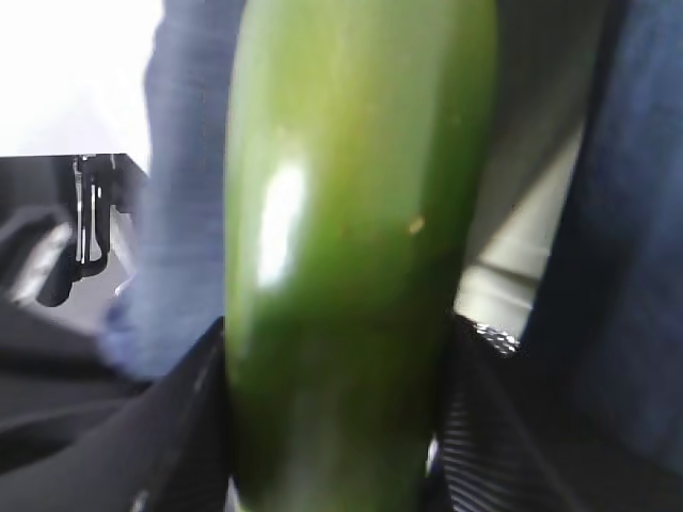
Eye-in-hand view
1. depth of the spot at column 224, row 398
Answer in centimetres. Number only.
10.0
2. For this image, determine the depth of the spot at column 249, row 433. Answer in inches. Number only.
4.0
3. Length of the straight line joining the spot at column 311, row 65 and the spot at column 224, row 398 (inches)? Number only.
2.5
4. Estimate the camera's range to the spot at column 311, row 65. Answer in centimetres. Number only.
7.6
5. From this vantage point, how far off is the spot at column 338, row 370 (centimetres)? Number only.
9.2
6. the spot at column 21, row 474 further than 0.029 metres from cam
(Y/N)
Y.
